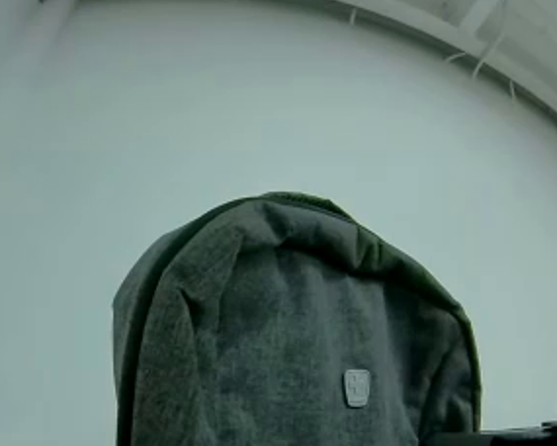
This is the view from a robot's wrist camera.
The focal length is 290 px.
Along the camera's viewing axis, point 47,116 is 30.0 in out.
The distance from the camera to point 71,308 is 20.9 in.
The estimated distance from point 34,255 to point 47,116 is 19.4 in.
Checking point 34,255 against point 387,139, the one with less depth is point 34,255.
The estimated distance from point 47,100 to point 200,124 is 20.4 in.
